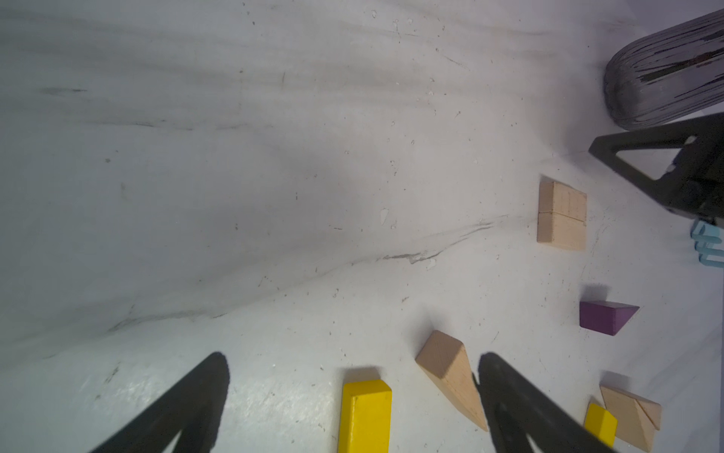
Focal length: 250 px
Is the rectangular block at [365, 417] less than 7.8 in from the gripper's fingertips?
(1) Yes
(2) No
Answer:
(1)
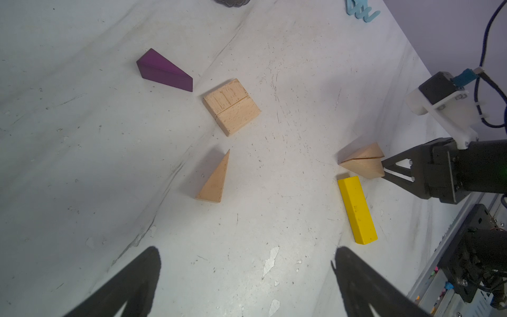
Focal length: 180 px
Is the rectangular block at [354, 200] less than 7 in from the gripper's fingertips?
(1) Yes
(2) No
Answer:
(2)
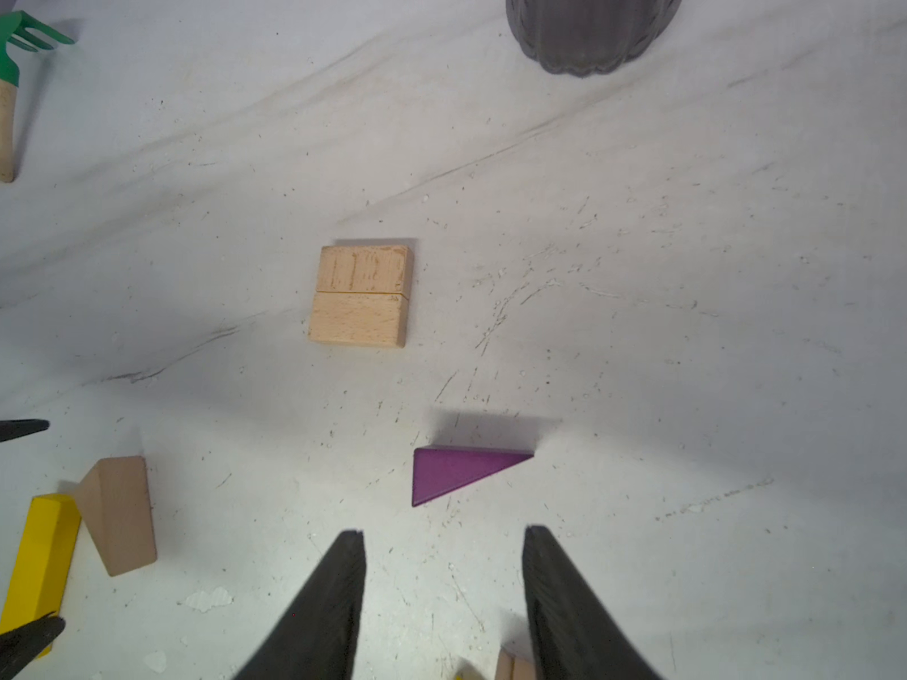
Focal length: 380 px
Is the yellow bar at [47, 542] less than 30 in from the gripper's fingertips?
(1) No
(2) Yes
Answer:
(2)
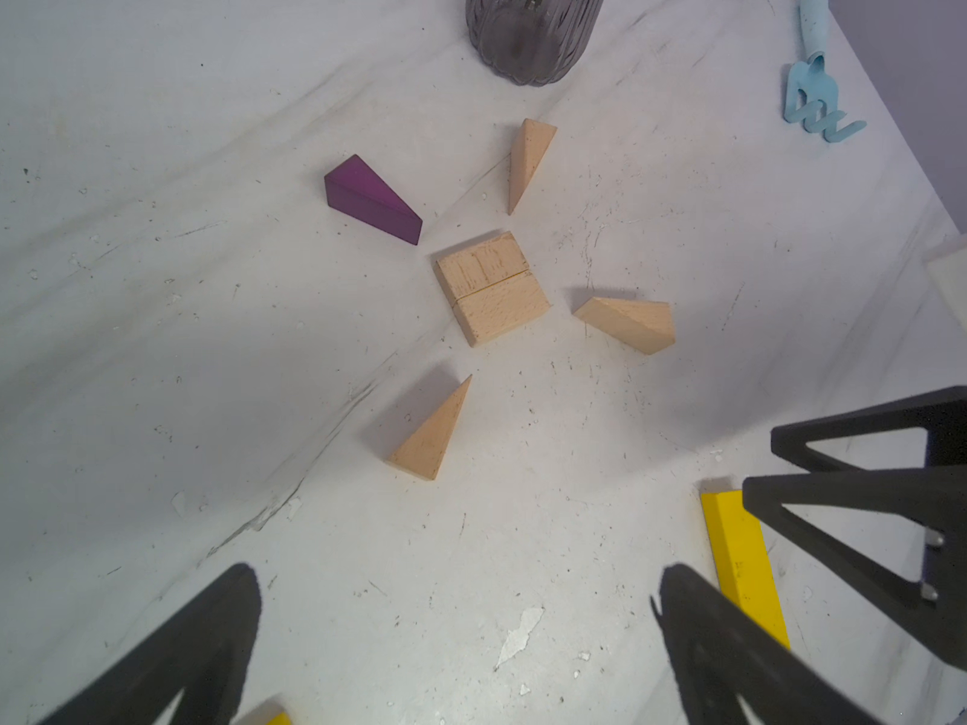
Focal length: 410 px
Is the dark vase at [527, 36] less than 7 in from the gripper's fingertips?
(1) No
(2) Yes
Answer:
(1)
